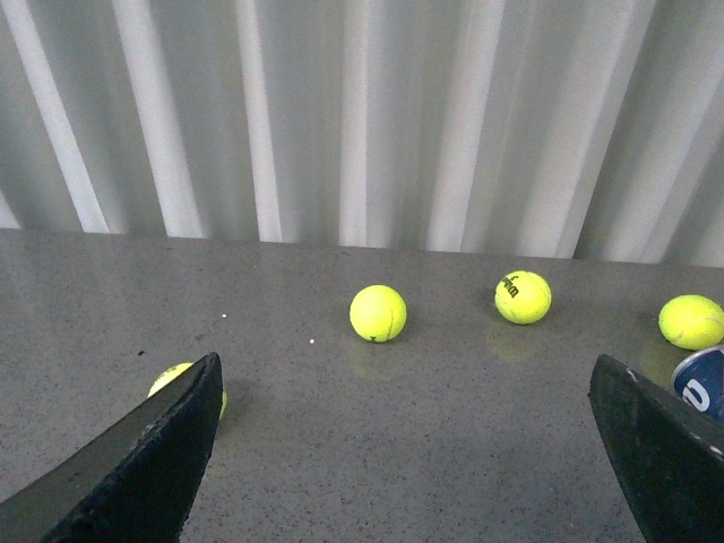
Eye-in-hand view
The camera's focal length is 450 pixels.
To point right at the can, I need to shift 11.5 in to the right and 8.2 in down.
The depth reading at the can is 15.7 in.
